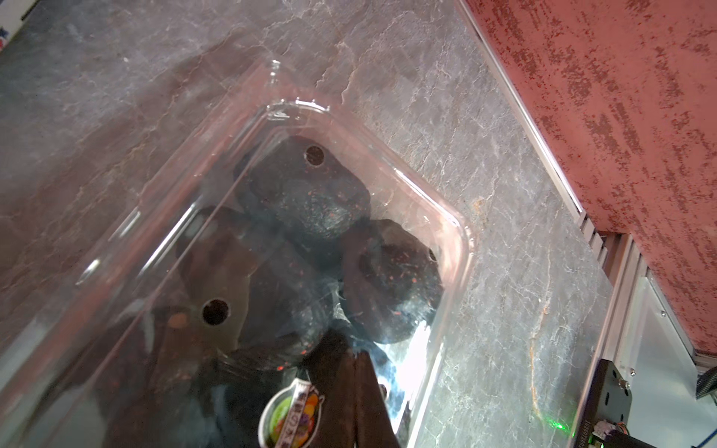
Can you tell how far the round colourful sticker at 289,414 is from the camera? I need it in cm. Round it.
9
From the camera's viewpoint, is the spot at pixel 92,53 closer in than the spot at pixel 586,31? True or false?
True.
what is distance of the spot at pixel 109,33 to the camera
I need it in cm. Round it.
15
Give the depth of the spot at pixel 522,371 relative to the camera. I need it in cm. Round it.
27
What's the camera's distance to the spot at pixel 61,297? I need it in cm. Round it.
13
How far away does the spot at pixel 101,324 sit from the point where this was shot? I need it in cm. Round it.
13
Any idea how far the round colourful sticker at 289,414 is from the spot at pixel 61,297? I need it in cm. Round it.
14
